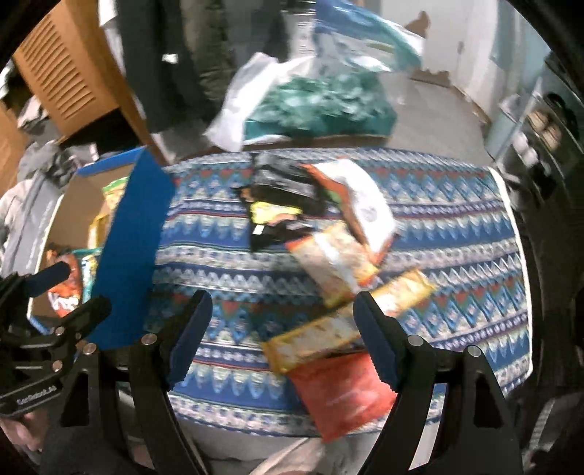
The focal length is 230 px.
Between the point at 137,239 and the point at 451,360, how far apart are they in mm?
341

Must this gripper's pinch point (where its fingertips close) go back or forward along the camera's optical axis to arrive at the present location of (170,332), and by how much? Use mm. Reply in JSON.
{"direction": "back", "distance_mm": 54}

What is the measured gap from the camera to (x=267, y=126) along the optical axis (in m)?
0.427

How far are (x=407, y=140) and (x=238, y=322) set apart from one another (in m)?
1.030

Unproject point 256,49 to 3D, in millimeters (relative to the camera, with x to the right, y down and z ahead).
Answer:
(-57, -412, 369)

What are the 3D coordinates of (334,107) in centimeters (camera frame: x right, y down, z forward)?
(10.2, -25.2, 38.4)

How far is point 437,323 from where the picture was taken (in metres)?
0.232

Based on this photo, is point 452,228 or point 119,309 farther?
point 452,228

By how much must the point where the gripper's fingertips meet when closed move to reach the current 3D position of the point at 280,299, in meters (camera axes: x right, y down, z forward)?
(-0.004, 0.043, 0.146)

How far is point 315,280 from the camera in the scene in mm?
265

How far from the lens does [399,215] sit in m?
0.306

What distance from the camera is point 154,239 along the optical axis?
30.9cm

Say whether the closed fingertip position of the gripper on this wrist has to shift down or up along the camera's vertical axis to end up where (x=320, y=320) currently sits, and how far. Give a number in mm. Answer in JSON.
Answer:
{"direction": "down", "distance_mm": 55}

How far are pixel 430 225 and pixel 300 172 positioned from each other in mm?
215

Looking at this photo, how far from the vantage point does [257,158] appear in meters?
0.306

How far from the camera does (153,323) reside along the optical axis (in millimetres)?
260

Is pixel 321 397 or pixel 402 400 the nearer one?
pixel 402 400

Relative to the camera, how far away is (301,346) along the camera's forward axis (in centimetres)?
21.9

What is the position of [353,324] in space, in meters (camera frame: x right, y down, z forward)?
(0.077, 0.096, 0.225)

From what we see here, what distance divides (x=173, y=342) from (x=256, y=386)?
20.0 centimetres

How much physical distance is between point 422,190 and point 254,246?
280mm

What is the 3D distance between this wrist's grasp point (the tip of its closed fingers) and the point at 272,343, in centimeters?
12.4

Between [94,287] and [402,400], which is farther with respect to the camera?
[94,287]

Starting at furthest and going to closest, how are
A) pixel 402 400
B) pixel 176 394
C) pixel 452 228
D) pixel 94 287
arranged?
pixel 452 228 → pixel 176 394 → pixel 94 287 → pixel 402 400

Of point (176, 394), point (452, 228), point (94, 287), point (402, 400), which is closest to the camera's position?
point (402, 400)

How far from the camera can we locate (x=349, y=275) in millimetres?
252

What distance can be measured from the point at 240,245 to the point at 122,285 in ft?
0.567
